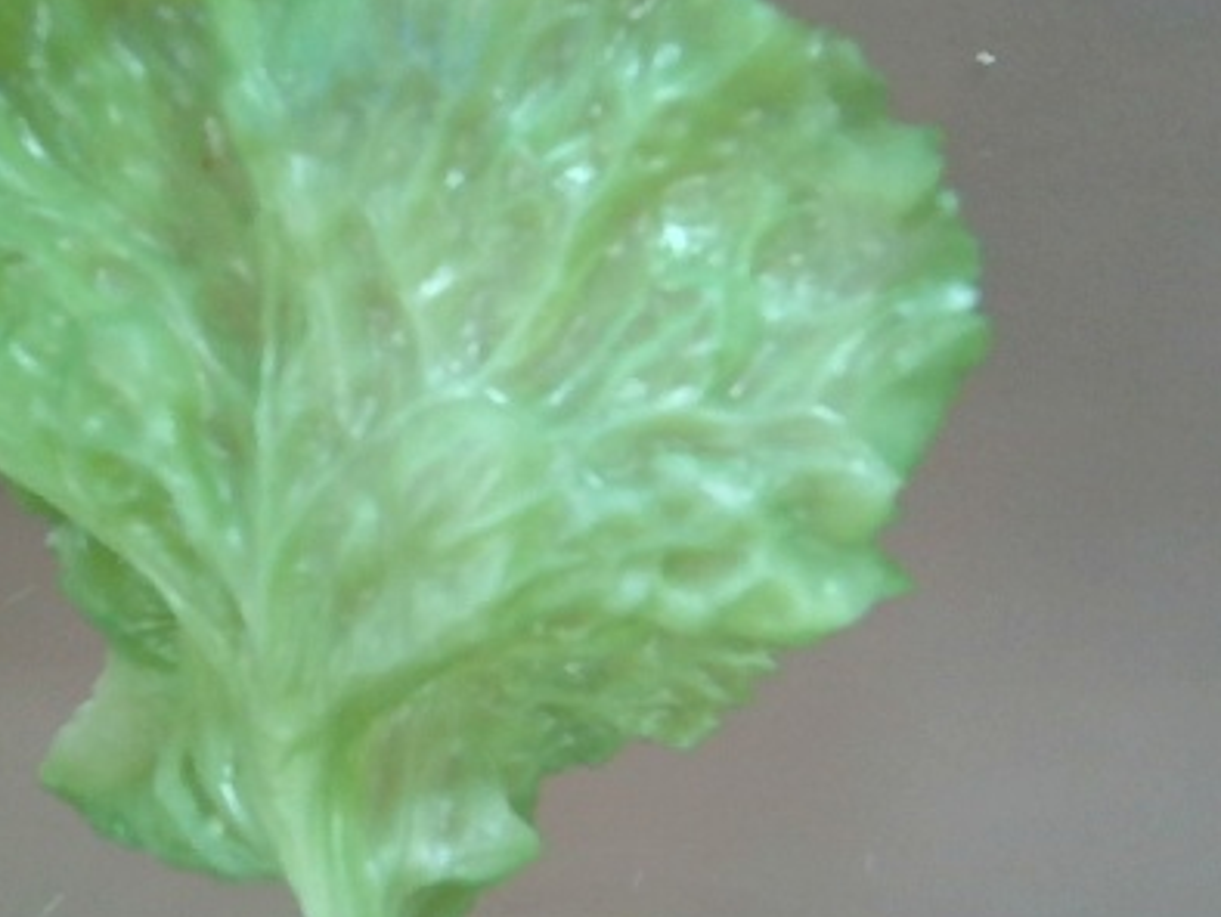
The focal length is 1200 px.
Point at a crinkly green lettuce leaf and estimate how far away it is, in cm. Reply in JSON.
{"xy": [450, 314], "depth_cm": 11.0}
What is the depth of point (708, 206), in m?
0.109
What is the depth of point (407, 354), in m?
0.111
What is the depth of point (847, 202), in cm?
10.9
